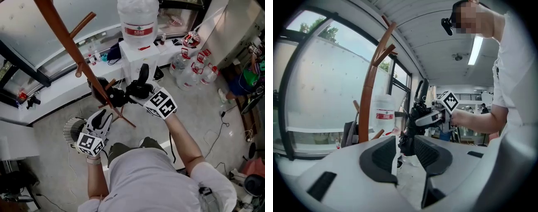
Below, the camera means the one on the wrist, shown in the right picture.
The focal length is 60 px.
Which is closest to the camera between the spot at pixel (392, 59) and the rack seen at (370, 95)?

Should be the rack seen at (370, 95).

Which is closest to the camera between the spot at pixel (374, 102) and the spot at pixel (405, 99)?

Should be the spot at pixel (374, 102).

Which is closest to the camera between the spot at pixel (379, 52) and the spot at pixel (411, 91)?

Should be the spot at pixel (379, 52).

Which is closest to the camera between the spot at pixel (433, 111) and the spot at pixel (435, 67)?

Should be the spot at pixel (433, 111).

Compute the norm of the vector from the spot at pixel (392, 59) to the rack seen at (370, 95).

About 163.8 cm.

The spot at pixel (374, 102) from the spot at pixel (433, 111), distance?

It's about 60.0 cm.

